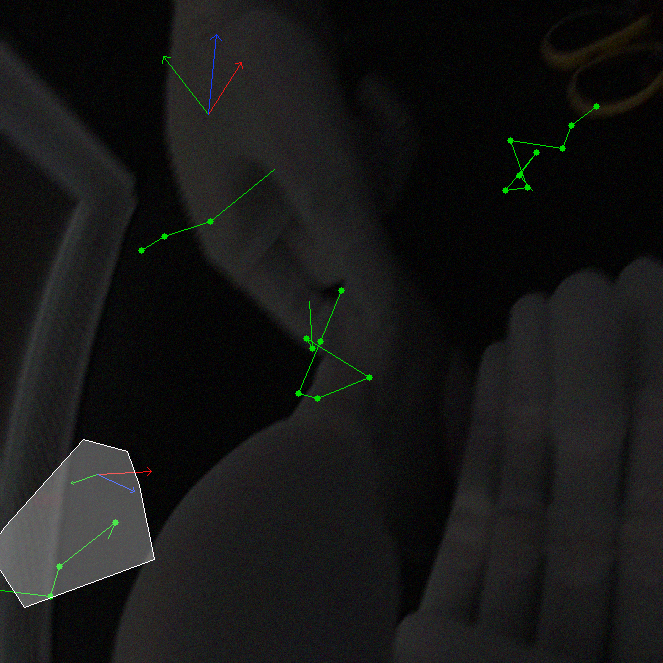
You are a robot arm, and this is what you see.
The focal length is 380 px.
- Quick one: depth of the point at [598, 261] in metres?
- Approximately 0.531 m.
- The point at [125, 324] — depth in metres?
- Approximately 1.174 m.
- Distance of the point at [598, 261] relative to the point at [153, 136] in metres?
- Approximately 1.493 m.
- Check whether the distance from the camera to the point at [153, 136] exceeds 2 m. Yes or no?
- No.
